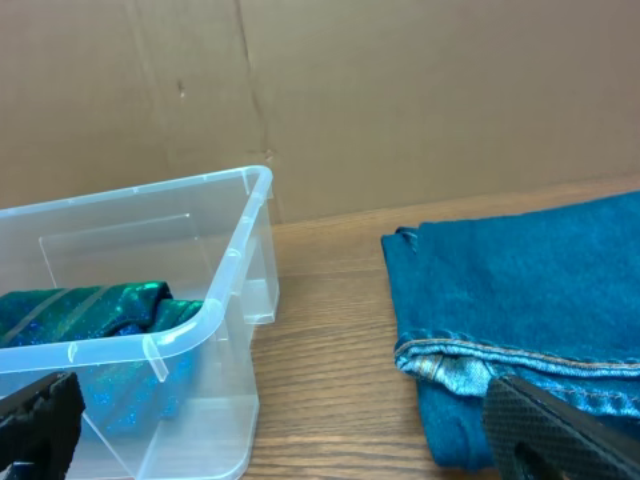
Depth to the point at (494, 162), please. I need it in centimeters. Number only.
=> 61.2
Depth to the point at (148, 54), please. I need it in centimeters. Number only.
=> 55.6
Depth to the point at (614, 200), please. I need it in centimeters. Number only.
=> 38.8
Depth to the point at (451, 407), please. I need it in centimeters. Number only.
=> 26.6
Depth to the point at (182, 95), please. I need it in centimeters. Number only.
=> 57.9
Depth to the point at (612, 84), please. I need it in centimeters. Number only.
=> 56.8
